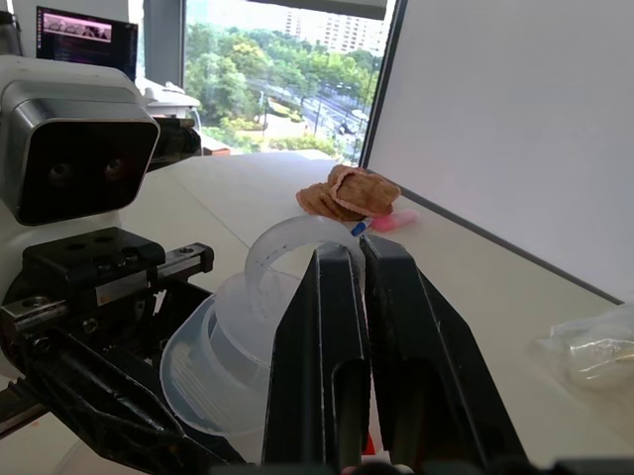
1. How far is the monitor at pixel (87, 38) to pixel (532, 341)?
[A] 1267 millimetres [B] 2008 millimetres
A
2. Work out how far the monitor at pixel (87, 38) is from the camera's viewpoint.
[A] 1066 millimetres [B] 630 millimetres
A
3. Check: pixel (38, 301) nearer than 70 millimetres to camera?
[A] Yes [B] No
B
